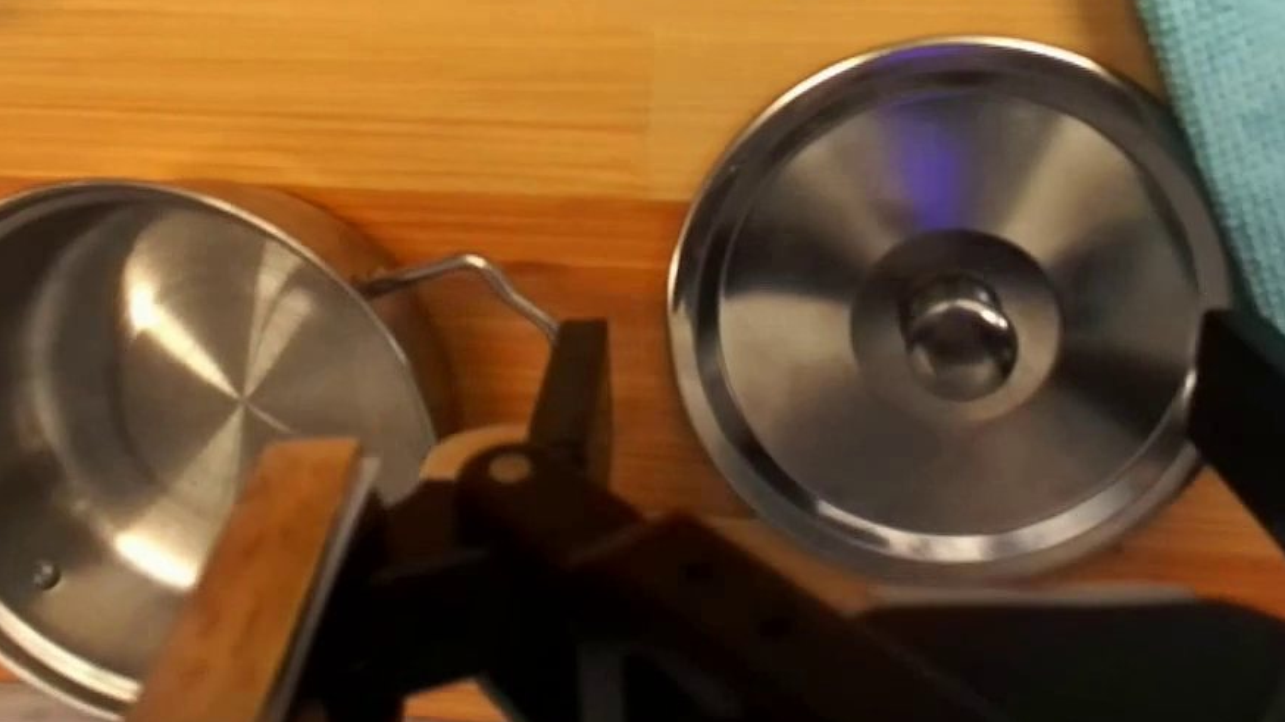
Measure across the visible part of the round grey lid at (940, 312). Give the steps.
True span ~ 9.5 cm
Opposite edges: (672, 338), (1233, 285)
Span in the image = sqrt((1233 - 672)**2 + (338 - 285)**2) = 563 px
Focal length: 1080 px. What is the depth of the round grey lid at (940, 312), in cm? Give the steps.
Distance from the camera = focal length * true span / span in the image = 1080 * 9.5 / 563 = 18.2 cm
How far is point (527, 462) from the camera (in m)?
0.115
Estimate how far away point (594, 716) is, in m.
0.099
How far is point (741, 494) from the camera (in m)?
0.199
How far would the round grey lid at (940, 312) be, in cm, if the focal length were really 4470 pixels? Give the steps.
Distance from the camera = focal length * true span / span in the image = 4470 * 9.5 / 563 = 75.4 cm
